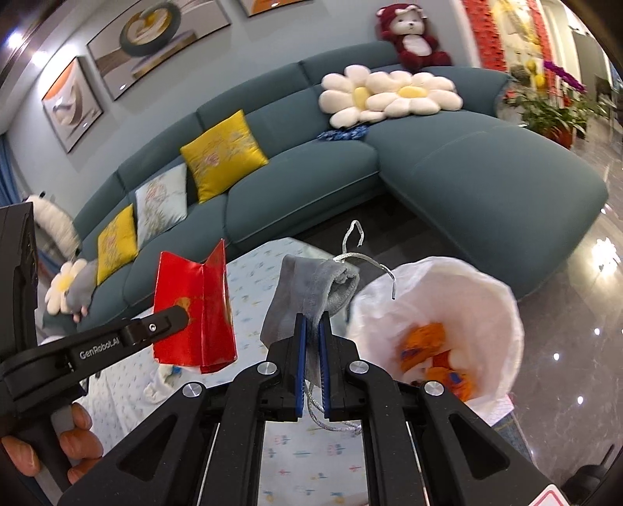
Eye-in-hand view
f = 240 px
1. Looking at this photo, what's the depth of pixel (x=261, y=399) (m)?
about 0.066 meters
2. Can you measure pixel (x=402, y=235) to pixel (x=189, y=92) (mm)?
about 1557 millimeters
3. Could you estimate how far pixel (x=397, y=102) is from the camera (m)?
about 1.003 meters
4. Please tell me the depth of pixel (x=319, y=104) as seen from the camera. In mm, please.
about 1202 millimeters
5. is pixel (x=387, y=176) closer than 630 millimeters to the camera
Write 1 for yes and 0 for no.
0
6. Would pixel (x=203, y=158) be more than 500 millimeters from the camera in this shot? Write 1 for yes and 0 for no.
1
